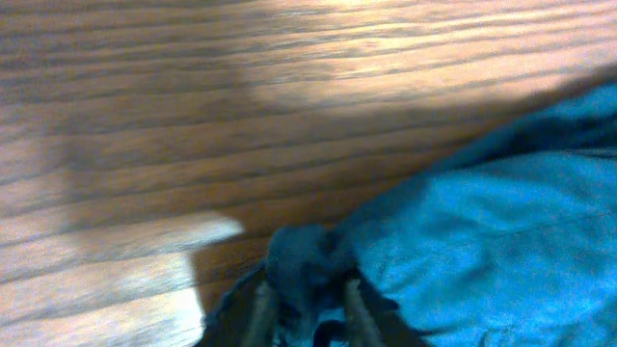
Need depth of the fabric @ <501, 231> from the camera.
14.0 centimetres
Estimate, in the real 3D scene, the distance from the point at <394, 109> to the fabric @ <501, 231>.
7.3 centimetres
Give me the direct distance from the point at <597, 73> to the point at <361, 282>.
19.0 centimetres
